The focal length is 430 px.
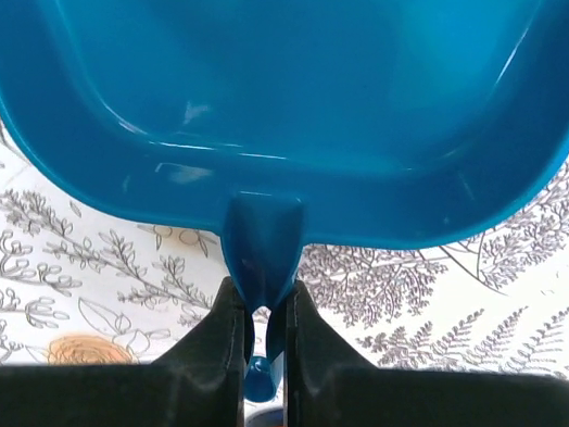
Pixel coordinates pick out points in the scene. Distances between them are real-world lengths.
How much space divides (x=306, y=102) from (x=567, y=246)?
111mm

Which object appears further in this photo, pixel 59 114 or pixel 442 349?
pixel 442 349

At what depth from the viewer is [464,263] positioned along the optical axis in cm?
15.7

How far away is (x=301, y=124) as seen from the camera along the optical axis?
0.12 metres

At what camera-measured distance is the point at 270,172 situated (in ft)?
0.39

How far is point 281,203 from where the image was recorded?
0.383 ft

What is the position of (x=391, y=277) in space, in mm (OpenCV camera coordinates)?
(40, 24, 160)

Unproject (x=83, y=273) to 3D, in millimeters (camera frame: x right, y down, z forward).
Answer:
(-74, 22, 153)

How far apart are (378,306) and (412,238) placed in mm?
69

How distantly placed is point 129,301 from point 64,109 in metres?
0.09

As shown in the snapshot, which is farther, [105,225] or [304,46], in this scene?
[105,225]

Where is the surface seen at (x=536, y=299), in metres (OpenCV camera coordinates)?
(0.102, 0.035, 0.172)

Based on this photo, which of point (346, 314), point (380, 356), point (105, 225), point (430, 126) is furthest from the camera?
point (380, 356)

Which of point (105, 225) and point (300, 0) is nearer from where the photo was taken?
point (300, 0)

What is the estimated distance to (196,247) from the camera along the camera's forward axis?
0.15m

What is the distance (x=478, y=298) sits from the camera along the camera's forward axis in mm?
170

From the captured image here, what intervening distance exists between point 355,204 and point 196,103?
0.05m

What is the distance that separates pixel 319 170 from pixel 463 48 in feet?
0.15

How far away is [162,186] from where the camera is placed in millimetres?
112

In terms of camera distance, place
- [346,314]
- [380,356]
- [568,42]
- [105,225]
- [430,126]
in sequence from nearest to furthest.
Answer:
[568,42] → [430,126] → [105,225] → [346,314] → [380,356]

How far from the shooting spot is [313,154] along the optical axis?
0.12m

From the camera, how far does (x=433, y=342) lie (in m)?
0.19

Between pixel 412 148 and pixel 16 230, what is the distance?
12.9 centimetres
